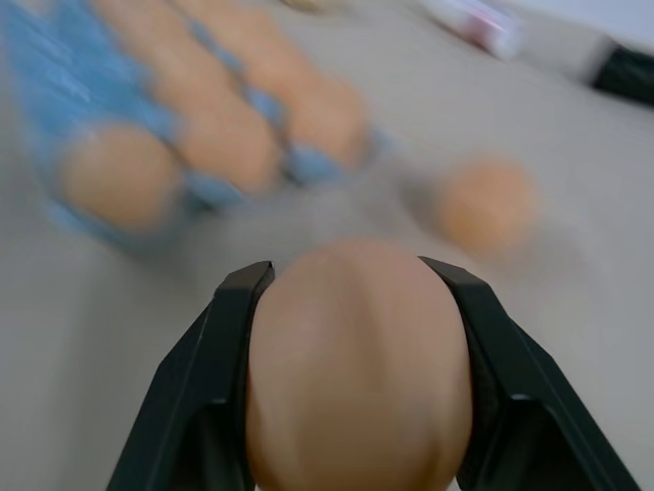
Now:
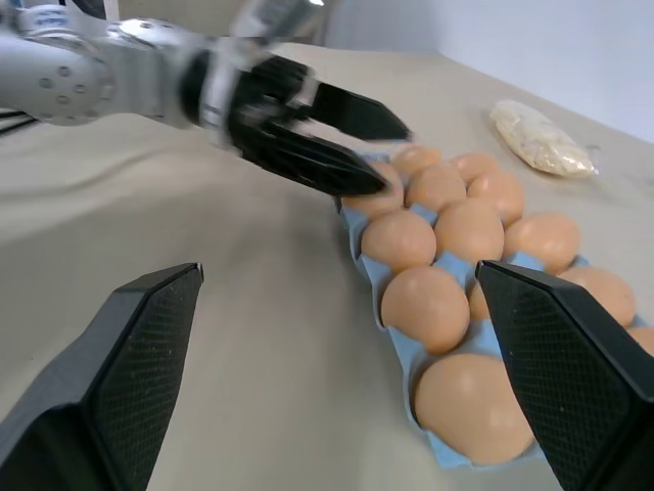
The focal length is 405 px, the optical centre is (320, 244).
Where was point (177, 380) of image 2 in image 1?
on the gripper
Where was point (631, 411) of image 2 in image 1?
on the gripper
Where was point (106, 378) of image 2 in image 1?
on the gripper
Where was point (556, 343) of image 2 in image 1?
on the gripper
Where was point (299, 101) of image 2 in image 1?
out of view
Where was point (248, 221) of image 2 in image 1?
out of view
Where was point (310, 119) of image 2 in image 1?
out of view
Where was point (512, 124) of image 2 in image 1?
out of view
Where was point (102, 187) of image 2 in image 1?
out of view
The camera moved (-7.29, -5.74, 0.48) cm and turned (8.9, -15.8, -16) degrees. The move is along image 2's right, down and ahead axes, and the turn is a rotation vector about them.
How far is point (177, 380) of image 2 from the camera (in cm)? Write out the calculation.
Match in image 1: it moves with the camera, so can't triangulate
Estimated depth ~ 8.4 cm
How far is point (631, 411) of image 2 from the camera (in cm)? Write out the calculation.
Match in image 1: it moves with the camera, so can't triangulate
Estimated depth ~ 5.5 cm
